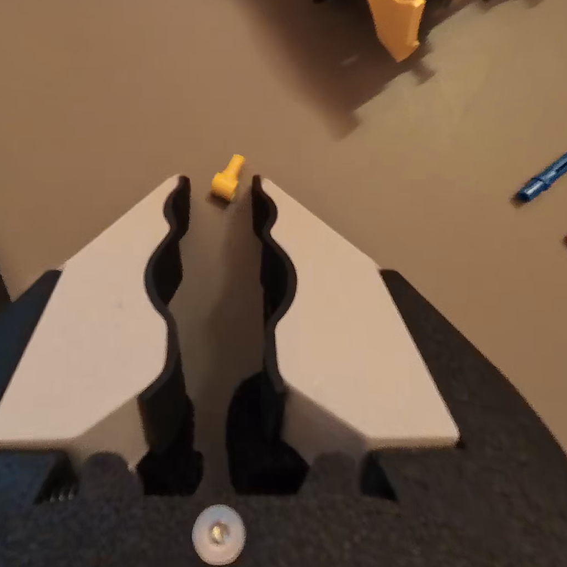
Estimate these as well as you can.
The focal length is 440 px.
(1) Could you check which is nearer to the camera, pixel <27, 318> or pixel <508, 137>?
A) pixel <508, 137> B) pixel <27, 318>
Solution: B) pixel <27, 318>
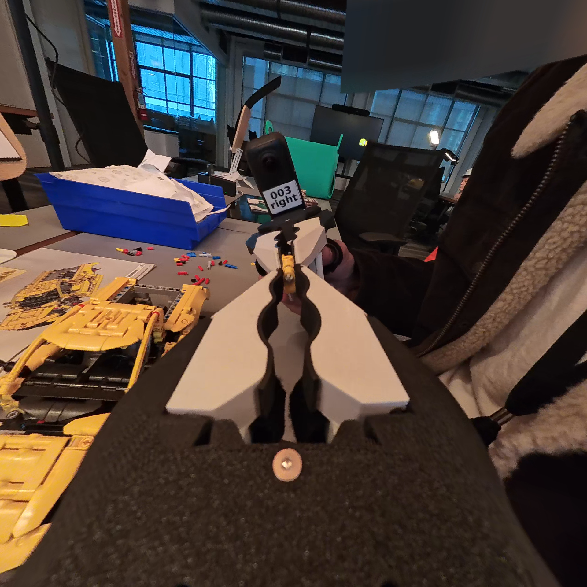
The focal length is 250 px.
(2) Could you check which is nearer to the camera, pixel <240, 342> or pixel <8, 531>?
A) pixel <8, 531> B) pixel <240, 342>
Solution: B) pixel <240, 342>
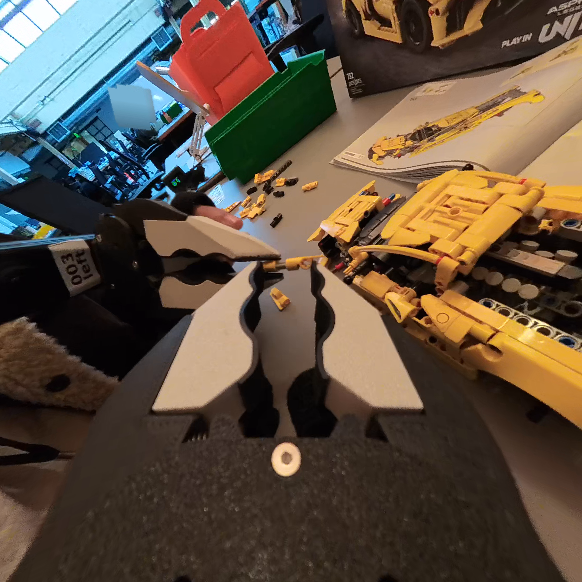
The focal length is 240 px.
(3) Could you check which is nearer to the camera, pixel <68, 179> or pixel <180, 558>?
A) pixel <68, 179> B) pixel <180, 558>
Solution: B) pixel <180, 558>
